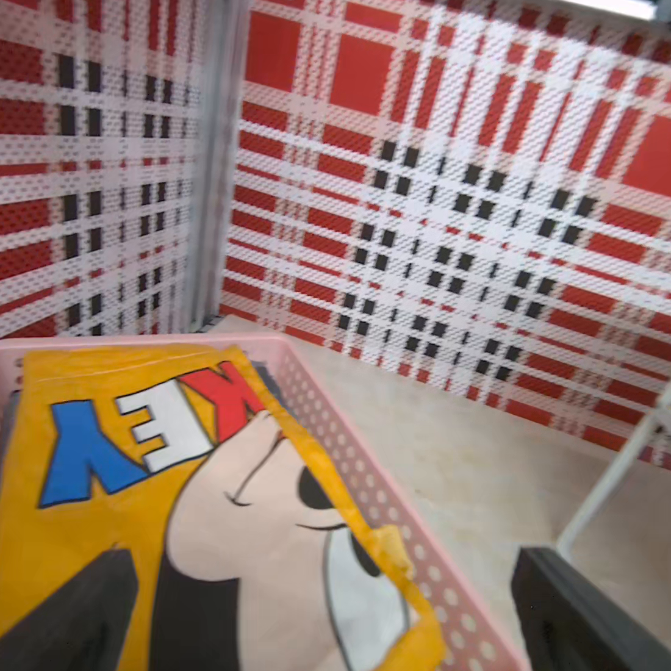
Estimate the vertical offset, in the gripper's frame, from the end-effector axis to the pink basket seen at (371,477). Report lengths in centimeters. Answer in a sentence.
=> In the gripper's frame, the vertical correction needed to align with the pink basket seen at (371,477) is 13.9 centimeters down.
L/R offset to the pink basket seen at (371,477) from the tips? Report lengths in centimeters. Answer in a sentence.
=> Taken left-right from the claw, the pink basket seen at (371,477) is located 3.7 centimeters to the right.
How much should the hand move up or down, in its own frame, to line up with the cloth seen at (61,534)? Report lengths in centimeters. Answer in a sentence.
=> For the arm to point straight at the cloth seen at (61,534), its up/down shift in the gripper frame is 8.8 centimeters down.
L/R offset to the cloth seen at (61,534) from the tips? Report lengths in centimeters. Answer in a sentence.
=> Taken left-right from the claw, the cloth seen at (61,534) is located 13.1 centimeters to the left.
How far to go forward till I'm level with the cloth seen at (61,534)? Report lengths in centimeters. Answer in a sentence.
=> In the gripper's forward direction, the gap from the tips to the cloth seen at (61,534) measures 8.0 centimeters.
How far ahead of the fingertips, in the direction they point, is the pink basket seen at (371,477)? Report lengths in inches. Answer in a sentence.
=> The approach-axis offset between the TCP and the pink basket seen at (371,477) is 6.6 inches.
